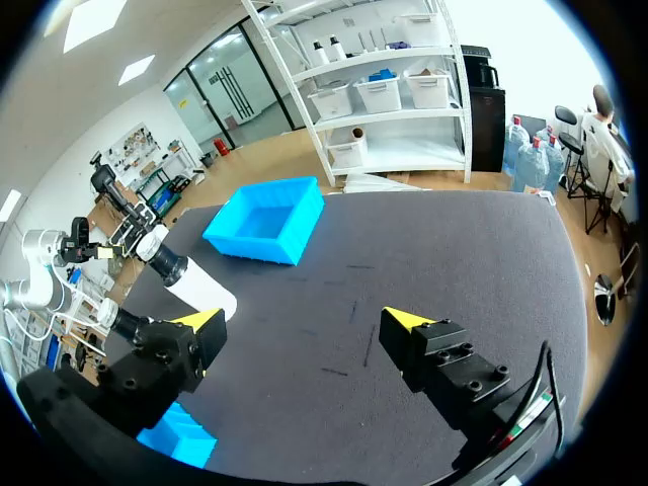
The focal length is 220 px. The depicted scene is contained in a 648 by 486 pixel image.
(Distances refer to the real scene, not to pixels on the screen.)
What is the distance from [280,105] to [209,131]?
1.845 m

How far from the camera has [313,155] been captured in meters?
2.473

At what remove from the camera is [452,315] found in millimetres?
221

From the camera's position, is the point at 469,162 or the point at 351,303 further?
the point at 469,162

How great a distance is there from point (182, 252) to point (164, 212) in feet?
11.580

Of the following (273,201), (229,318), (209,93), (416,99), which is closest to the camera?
(229,318)

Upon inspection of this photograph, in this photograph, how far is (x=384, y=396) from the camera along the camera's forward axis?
7.45 inches

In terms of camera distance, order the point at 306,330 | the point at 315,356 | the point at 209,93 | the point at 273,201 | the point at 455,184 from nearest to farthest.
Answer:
the point at 315,356 < the point at 306,330 < the point at 273,201 < the point at 455,184 < the point at 209,93

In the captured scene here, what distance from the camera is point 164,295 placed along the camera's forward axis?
0.472 metres

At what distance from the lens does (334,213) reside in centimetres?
42.7

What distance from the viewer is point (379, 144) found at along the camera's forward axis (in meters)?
1.678

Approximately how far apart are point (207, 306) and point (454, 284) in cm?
37.6

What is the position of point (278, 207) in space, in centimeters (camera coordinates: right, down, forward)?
(-8.0, -7.3, 51.4)

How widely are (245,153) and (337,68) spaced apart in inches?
114.64

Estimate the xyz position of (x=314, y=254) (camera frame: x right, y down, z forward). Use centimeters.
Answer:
(0.4, 3.1, 37.7)

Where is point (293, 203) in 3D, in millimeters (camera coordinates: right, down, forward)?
(-43, -78, 486)

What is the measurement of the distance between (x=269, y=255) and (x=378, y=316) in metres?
0.215

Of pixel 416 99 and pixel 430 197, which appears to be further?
pixel 416 99

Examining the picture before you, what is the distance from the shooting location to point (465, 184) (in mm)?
1227

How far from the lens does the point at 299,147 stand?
2.798 meters

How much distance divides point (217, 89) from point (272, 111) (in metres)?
1.245

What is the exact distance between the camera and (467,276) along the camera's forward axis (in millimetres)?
243

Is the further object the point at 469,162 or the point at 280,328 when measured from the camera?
the point at 469,162
